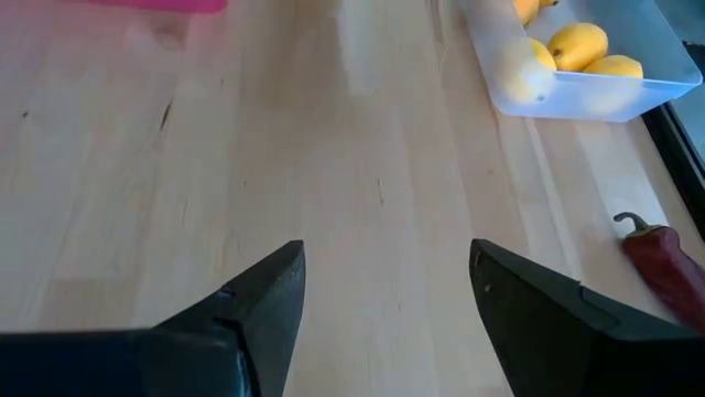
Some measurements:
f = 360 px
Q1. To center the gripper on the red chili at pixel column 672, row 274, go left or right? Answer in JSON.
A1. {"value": "right"}

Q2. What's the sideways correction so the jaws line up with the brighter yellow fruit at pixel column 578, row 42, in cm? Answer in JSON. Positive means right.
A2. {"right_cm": 21.4}

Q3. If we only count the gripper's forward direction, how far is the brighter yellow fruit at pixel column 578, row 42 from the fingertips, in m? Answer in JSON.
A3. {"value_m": 0.287}

